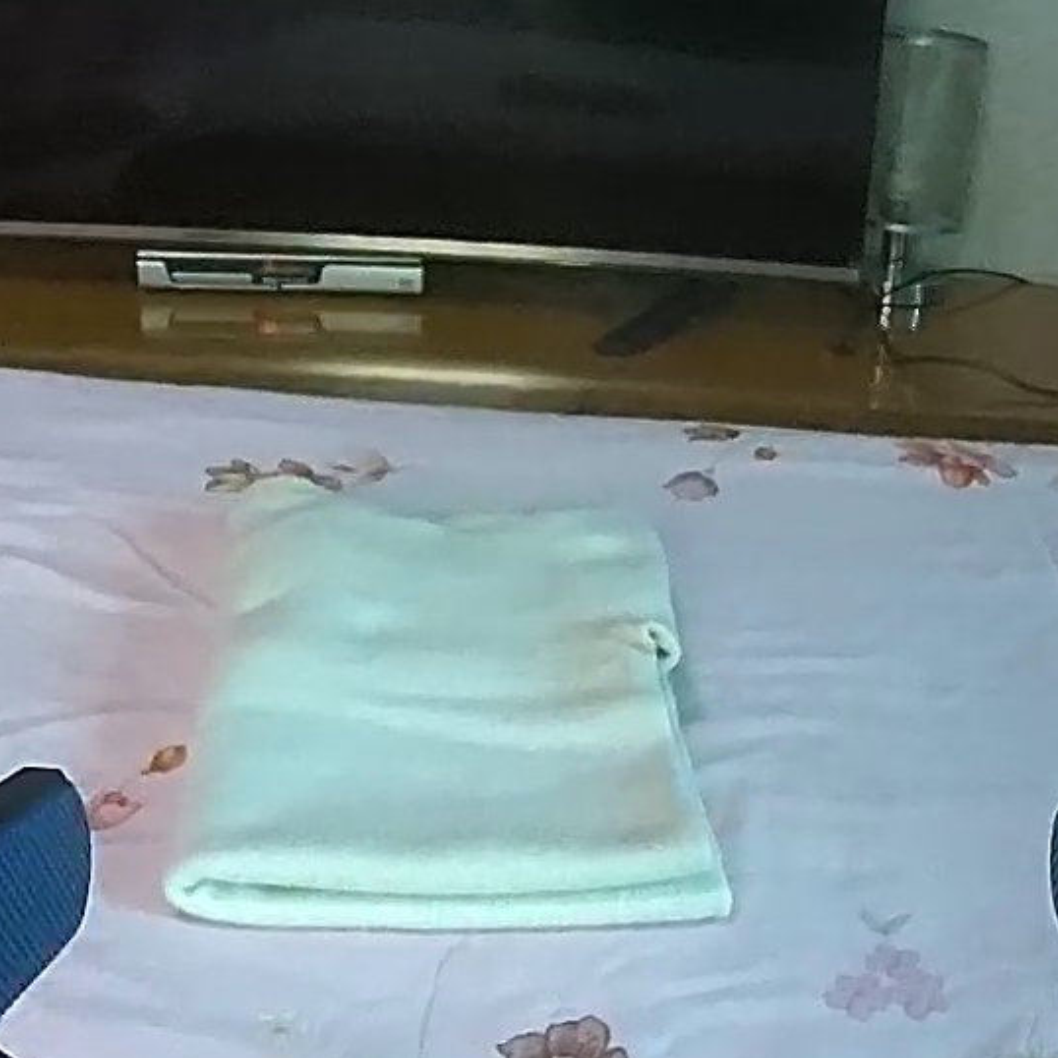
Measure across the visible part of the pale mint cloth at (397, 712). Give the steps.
Real size: about 18.4 cm
Opposite edges: (199, 712), (681, 712)
Size in the image = 681 - 199 = 482 px
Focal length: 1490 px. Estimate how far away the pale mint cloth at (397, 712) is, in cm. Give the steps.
Depth = focal length * real size / size in the image = 1490 * 18.4 / 482 = 56.9 cm
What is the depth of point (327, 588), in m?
0.639
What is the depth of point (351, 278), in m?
1.334
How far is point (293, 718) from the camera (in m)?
0.547
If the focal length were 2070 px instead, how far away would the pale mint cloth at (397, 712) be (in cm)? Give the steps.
Depth = focal length * real size / size in the image = 2070 * 18.4 / 482 = 79.0 cm
